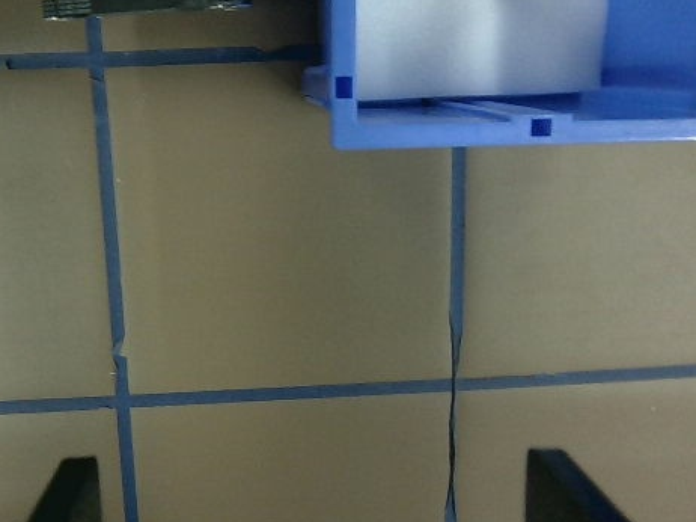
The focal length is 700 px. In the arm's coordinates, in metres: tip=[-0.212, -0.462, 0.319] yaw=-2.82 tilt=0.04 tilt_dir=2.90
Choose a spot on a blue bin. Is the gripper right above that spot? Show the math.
Blue bin: pixel (666, 71)
Where the gripper would land: (257, 235)
Offset right in the image ≈ 0.220 m
Offset up in the image ≈ 0.101 m
Image right, in the arm's axes = (cos(yaw), sin(yaw)) = (cos(-2.82), sin(-2.82)) = (-0.949, -0.316)
Image up, in the arm's axes = (-sin(yaw), cos(yaw)) = (0.316, -0.949)
Move = offset right · image right + offset up · image up = 0.220 · (-0.949, -0.316) + 0.101 · (0.316, -0.949) = (-0.177, -0.165) m
New position = tip + move = (-0.212, -0.462) + (-0.177, -0.165) = (-0.389, -0.627) m
Length of the move = √((-0.177)² + (-0.165)²) = 0.242 m
Lined up (within 0.02 m)? 0.242 ≥ 0.02, so no
